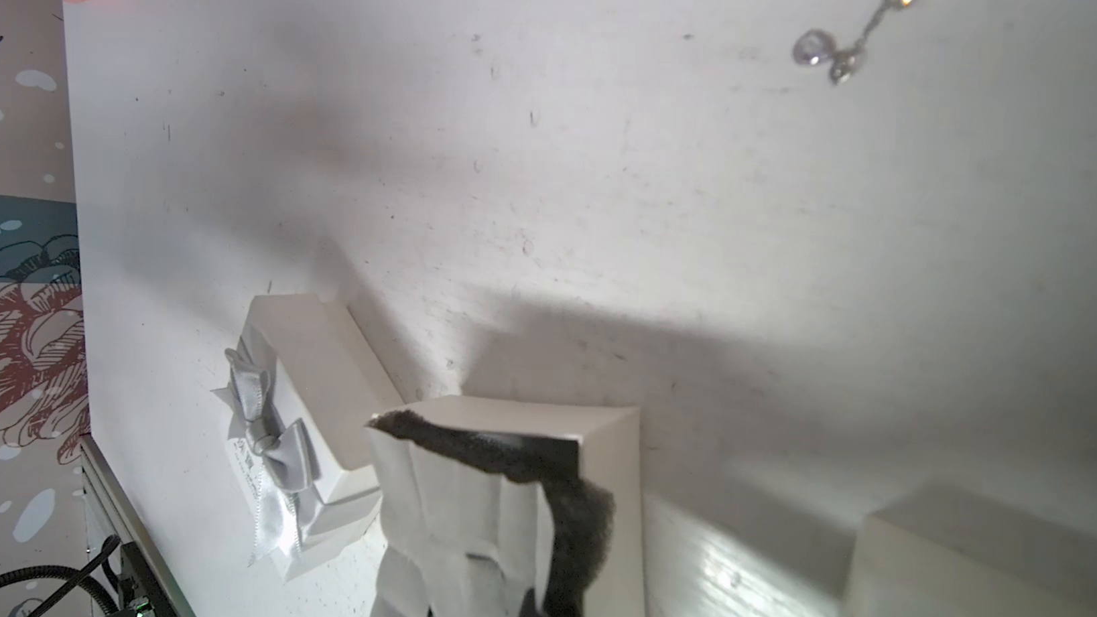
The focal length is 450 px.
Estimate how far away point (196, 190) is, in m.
0.28
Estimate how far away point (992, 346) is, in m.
0.08
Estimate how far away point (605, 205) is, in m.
0.12
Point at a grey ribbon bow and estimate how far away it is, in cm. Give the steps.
Pixel: (282, 449)
Endpoints: (248, 358), (291, 554)
Size in the image = sqrt((291 - 248)**2 + (554 - 358)**2) = 201 px
Real size ~ 6.7 cm
Distance = focal length * real size / size in the image = 450 * 6.7 / 201 = 15.0 cm
